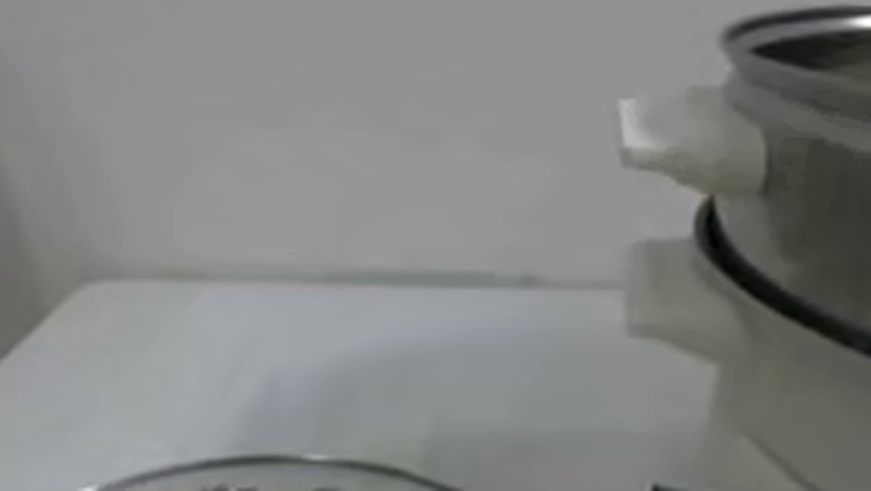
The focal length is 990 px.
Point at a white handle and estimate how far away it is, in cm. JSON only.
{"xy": [692, 142], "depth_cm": 31.4}
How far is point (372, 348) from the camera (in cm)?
62.2
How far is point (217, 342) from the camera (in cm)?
63.0
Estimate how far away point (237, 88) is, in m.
0.692
